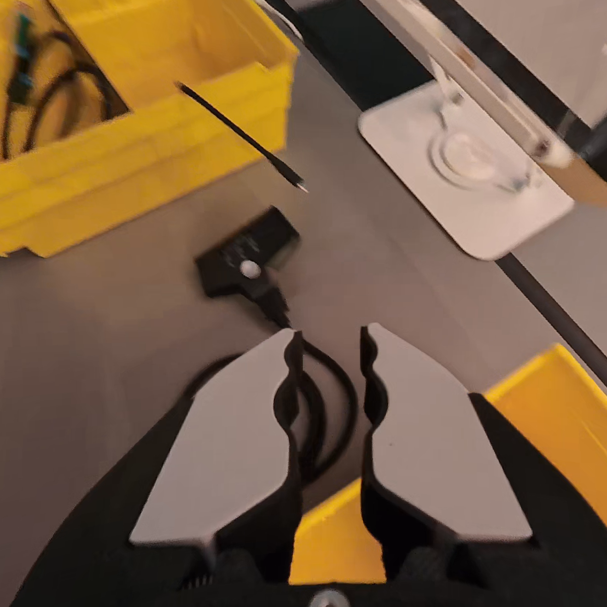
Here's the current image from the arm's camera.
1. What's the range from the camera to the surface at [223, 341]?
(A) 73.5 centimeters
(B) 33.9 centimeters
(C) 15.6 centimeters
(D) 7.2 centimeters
B
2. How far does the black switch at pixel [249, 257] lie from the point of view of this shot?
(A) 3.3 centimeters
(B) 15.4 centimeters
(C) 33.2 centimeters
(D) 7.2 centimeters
C
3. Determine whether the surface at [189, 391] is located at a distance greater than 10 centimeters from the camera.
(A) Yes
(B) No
A
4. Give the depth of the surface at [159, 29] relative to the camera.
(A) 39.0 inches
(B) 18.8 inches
B
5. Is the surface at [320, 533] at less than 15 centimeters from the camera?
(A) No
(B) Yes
A
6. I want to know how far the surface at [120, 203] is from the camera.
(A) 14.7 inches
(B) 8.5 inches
A
